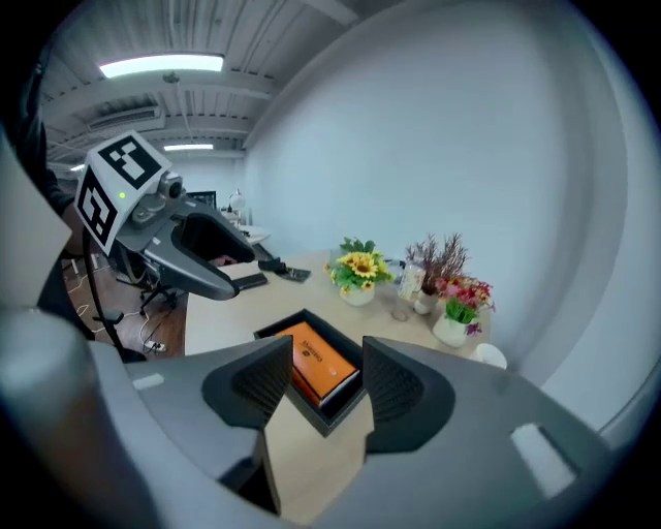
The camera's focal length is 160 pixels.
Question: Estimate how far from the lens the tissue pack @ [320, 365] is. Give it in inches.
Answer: ~9.0in

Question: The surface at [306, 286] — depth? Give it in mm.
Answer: ~616mm

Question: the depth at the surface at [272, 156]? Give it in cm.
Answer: ~213.5cm

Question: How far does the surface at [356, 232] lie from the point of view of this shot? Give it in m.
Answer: ~1.150m

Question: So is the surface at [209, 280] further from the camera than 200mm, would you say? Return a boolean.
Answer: false

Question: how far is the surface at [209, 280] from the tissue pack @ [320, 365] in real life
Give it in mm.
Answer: ~219mm

